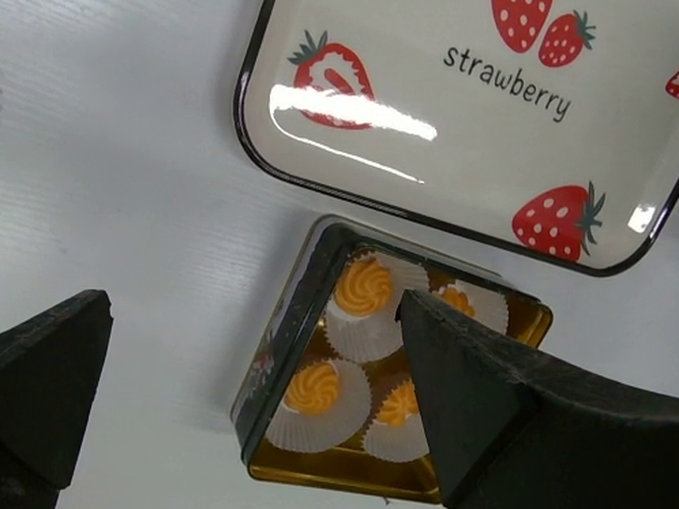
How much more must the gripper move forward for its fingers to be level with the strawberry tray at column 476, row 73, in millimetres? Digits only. 216
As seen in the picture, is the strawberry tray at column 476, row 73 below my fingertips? no
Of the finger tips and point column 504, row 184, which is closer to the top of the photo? point column 504, row 184
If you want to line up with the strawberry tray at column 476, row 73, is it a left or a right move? right
